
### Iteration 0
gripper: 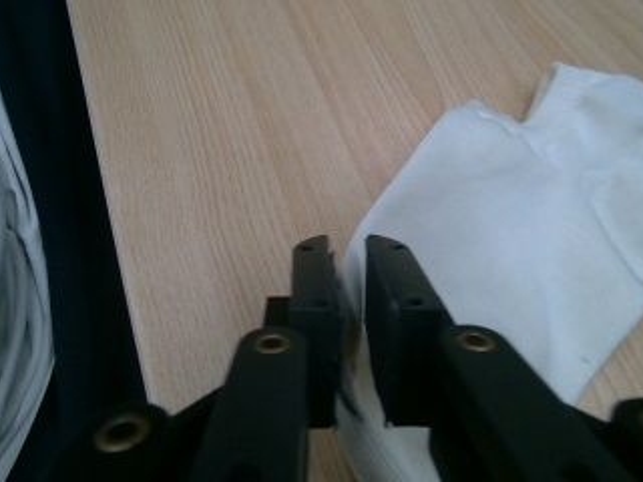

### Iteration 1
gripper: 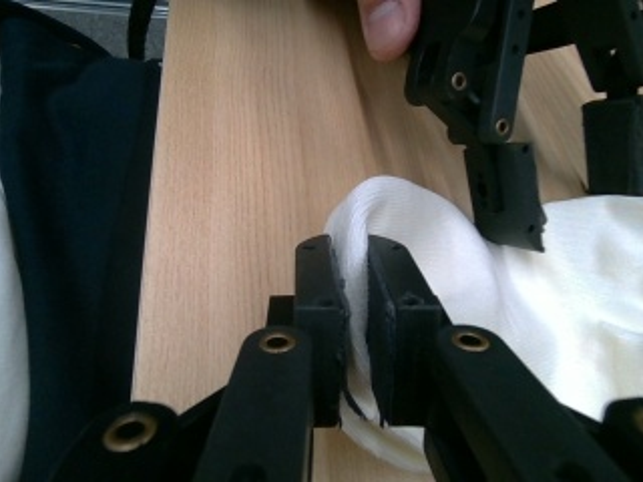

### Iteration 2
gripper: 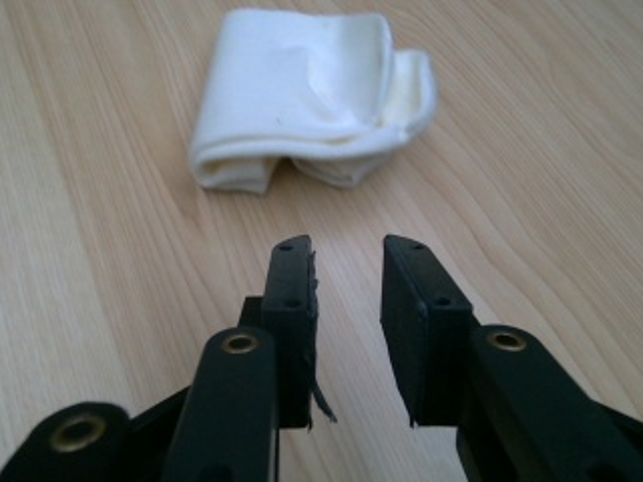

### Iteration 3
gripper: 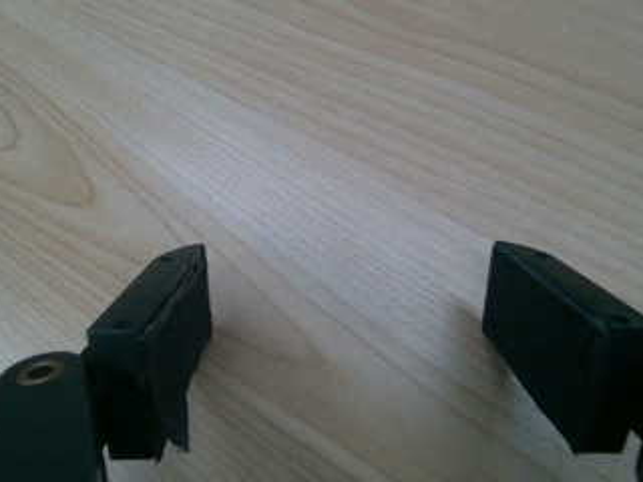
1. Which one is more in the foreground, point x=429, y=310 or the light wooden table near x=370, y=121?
point x=429, y=310
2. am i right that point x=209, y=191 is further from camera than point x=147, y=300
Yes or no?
yes
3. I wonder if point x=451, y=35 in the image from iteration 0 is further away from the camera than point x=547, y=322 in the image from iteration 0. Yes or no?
yes
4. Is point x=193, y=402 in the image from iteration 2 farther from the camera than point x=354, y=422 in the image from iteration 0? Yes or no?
no
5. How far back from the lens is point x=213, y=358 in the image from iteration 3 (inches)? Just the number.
4.6
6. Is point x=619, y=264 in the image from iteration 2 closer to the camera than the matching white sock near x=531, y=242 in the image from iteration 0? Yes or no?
no
